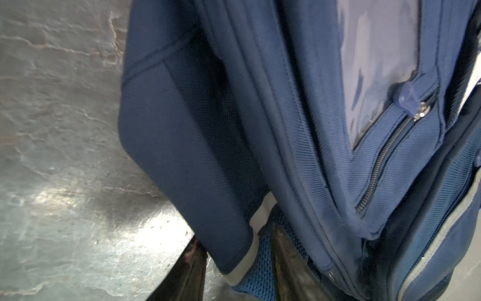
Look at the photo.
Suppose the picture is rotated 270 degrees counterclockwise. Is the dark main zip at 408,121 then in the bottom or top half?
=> bottom
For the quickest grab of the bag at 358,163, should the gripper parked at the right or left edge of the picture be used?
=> right
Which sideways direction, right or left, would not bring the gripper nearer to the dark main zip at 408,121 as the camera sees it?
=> left
